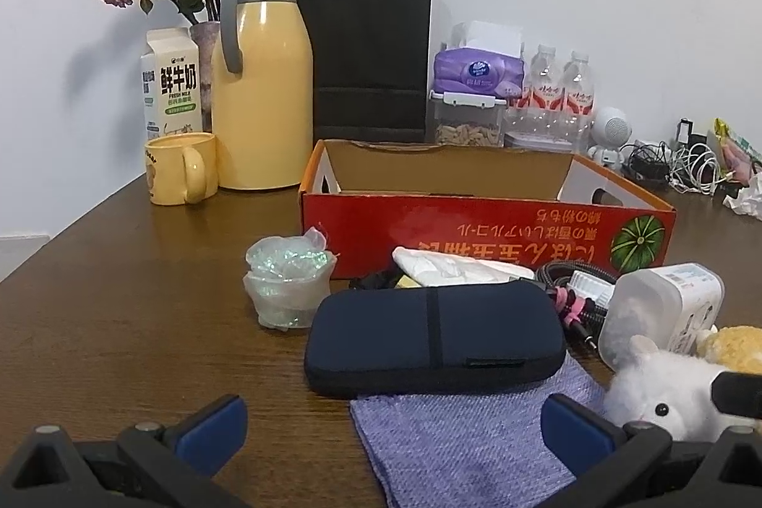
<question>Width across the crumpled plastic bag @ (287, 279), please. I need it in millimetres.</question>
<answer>55 millimetres</answer>
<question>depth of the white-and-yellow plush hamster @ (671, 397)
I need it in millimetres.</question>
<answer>184 millimetres</answer>
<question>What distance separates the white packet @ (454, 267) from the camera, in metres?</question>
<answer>0.312 metres</answer>
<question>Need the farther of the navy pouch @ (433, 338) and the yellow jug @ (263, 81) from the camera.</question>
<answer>the yellow jug</answer>
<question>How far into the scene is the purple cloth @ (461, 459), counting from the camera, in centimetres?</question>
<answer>20.4 centimetres</answer>
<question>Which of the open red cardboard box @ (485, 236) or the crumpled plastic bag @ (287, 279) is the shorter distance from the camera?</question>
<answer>the crumpled plastic bag</answer>
